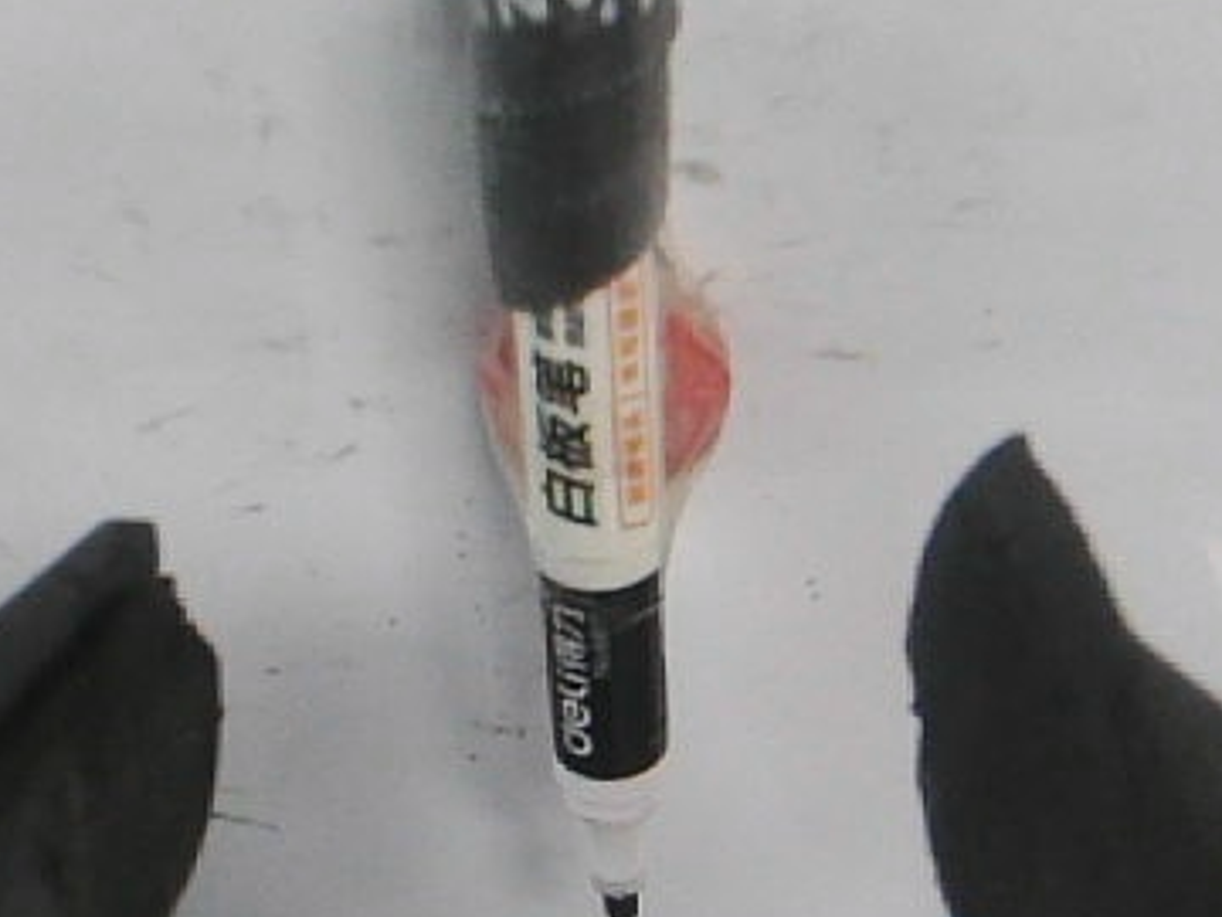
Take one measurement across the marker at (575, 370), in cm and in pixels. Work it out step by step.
True span ~ 2.8 cm
Edges: (484, 383), (720, 351)
Span in the image = sqrt((720 - 484)**2 + (383 - 351)**2) = 238 px
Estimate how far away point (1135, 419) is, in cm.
20.5
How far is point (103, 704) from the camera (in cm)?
10.1
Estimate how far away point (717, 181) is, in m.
0.192
